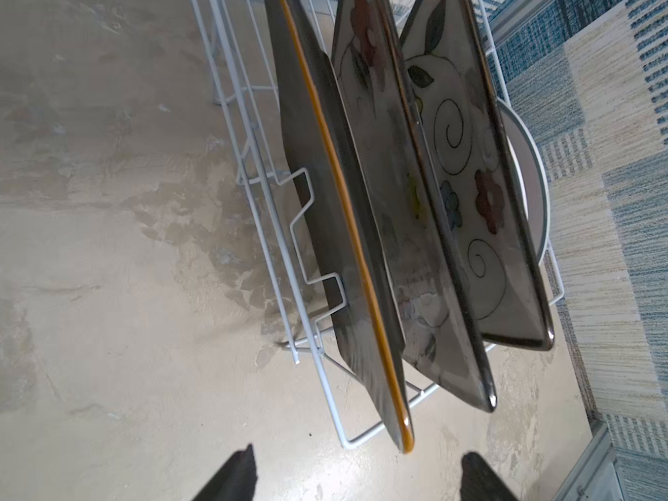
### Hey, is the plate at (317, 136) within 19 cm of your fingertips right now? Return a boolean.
true

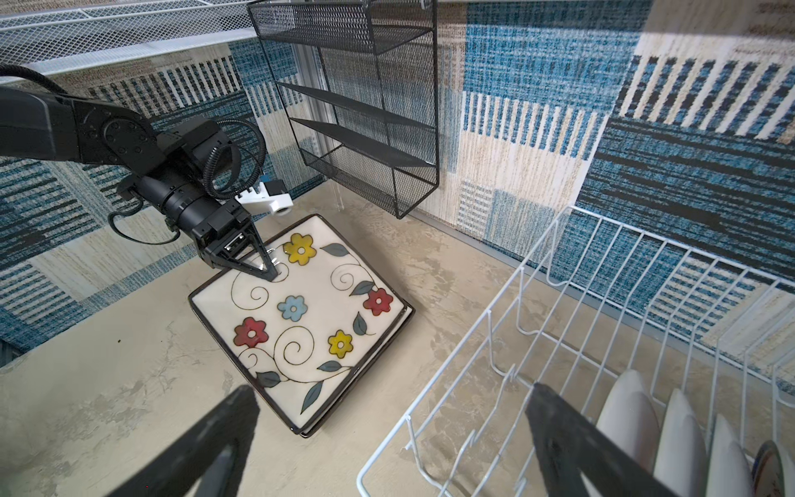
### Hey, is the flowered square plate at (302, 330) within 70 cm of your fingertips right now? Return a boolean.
true

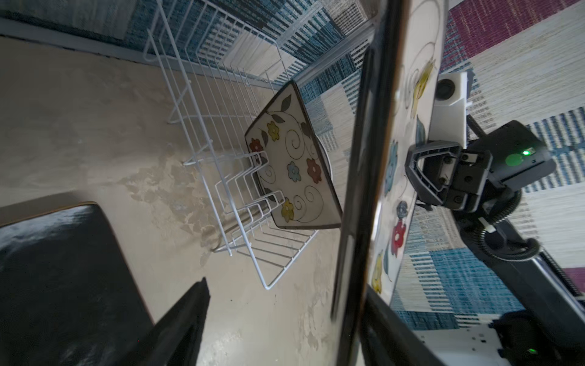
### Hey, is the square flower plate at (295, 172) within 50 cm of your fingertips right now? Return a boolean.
true

